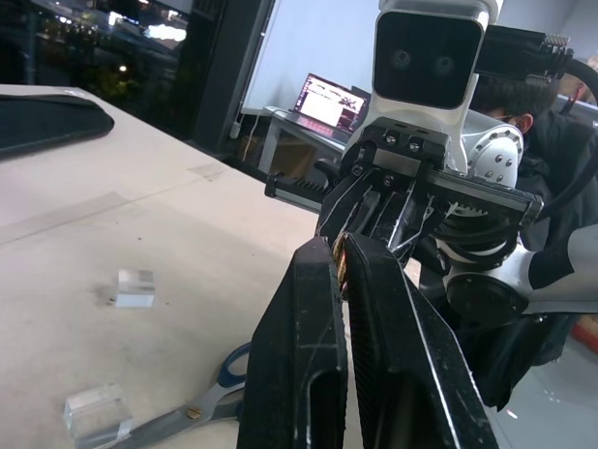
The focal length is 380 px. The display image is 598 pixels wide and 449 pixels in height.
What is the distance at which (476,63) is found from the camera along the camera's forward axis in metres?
0.146

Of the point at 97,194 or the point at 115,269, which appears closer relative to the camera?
the point at 115,269

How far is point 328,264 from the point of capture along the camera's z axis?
3.07 inches

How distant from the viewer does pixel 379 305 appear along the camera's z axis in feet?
0.219

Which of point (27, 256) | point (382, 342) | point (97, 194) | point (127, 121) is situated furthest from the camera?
point (127, 121)

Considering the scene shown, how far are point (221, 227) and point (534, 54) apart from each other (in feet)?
1.344

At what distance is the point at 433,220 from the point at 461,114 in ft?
0.154

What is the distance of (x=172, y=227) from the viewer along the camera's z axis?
45.5cm

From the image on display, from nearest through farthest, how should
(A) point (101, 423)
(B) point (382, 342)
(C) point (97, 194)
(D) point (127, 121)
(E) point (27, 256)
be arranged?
(B) point (382, 342) → (A) point (101, 423) → (E) point (27, 256) → (C) point (97, 194) → (D) point (127, 121)

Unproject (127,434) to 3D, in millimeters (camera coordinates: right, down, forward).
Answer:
(-103, 126, 229)

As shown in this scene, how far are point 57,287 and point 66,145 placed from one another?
30.7 centimetres

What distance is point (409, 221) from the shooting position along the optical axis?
151 millimetres

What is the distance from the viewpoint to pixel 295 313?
0.066 metres

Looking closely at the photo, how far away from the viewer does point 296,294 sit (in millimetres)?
69

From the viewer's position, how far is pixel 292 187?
18.7 cm

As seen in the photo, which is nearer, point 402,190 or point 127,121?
point 402,190

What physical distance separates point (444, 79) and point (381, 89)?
0.027 meters

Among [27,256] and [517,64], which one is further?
[27,256]

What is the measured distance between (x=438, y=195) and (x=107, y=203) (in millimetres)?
402

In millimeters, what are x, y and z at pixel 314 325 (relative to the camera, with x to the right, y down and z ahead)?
(3, 17, 64)

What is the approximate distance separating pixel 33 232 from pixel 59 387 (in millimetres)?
177

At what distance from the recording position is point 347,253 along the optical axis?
0.293 ft

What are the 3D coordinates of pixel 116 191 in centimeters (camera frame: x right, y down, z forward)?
(-22.6, -4.2, 47.9)
